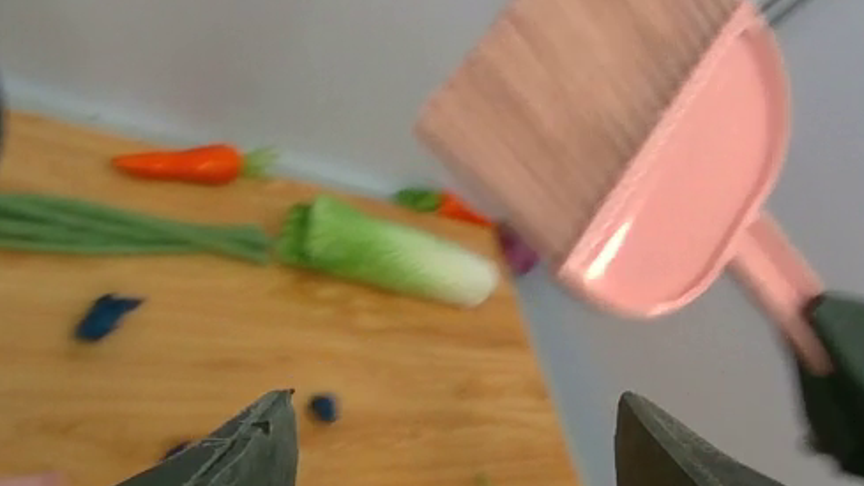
Q1. In which direction and by how much should the end effector translate sideways to align with the brush at (636,149), in centimetres? Round it. Return JSON. Count right as positive.
A1. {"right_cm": 5}

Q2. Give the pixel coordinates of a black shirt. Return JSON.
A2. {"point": null}

